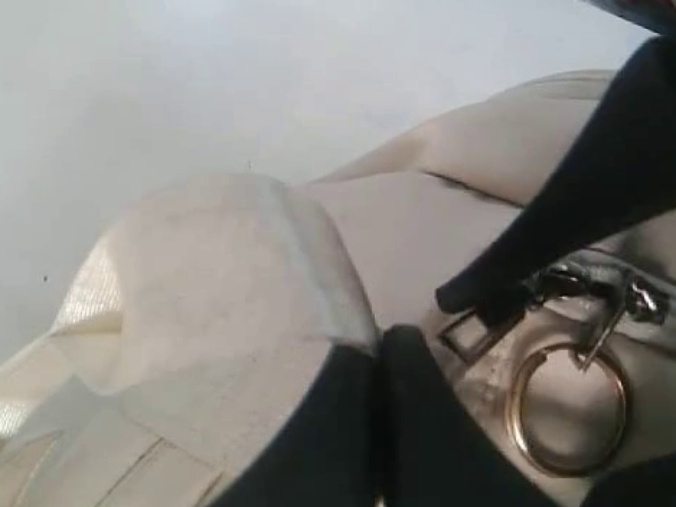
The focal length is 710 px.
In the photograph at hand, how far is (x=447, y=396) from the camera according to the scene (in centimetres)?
9.2

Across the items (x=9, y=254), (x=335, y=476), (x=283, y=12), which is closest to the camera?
(x=335, y=476)

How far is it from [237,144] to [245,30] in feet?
0.34

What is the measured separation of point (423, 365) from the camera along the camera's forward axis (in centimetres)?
10.1

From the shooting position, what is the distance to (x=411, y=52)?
49.7 centimetres

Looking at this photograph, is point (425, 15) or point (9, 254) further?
point (425, 15)

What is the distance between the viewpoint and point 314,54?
482 mm

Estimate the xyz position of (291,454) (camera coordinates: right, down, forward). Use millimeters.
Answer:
(-5, 22, 81)

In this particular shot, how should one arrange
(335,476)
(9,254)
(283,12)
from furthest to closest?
(283,12) → (9,254) → (335,476)

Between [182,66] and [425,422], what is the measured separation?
414mm

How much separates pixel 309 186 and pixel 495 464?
0.34 metres

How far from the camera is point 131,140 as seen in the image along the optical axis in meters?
0.42

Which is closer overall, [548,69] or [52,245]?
[52,245]

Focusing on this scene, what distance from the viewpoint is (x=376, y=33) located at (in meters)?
0.50

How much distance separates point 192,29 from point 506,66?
224 mm

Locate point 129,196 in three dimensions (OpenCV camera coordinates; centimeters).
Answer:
(-11.6, -3.2, 40.1)

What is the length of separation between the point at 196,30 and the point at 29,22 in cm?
10.4

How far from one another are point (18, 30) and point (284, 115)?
17.9 centimetres

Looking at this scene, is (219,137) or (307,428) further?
(219,137)

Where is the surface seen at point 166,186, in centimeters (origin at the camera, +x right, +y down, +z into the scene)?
(-9.8, -3.9, 40.9)

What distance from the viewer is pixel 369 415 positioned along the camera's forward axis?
0.302ft

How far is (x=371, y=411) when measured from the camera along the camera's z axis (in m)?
0.09

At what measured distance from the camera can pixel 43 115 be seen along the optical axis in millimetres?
423
